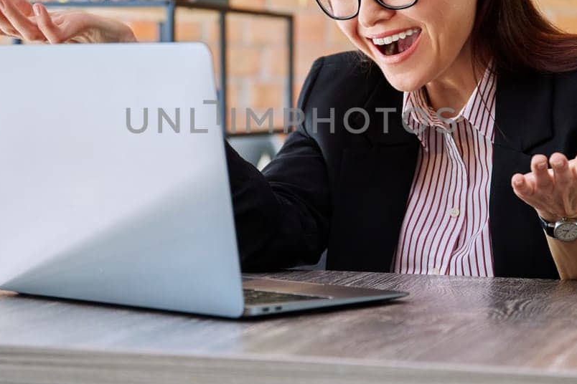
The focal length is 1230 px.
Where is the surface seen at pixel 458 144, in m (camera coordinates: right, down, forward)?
(0.21, -0.06, 1.56)

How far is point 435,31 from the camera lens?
4.89 feet

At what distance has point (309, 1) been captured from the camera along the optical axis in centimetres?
382

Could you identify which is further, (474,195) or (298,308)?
(474,195)

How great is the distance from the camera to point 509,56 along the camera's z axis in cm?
153

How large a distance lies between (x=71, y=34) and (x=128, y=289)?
0.42 m

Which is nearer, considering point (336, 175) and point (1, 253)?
point (1, 253)

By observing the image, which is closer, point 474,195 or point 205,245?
point 205,245

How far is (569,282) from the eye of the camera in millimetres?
1256

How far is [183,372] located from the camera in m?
0.83

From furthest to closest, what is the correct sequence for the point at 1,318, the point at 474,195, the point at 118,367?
the point at 474,195, the point at 1,318, the point at 118,367

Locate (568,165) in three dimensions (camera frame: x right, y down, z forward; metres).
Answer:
(0.25, -0.02, 1.10)

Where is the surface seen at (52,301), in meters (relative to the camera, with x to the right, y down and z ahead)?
(-0.21, 0.10, 1.10)

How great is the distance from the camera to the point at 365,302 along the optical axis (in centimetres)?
107

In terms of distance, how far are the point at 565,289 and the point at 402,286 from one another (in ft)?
0.51

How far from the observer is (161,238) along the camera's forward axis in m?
0.99

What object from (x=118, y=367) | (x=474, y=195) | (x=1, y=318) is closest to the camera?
(x=118, y=367)

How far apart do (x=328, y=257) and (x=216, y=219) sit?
2.05ft

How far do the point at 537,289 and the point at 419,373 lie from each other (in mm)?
443

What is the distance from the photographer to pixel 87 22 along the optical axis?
136 centimetres

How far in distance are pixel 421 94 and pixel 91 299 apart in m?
0.66

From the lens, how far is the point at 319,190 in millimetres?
1588

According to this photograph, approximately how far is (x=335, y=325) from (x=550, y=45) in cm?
73
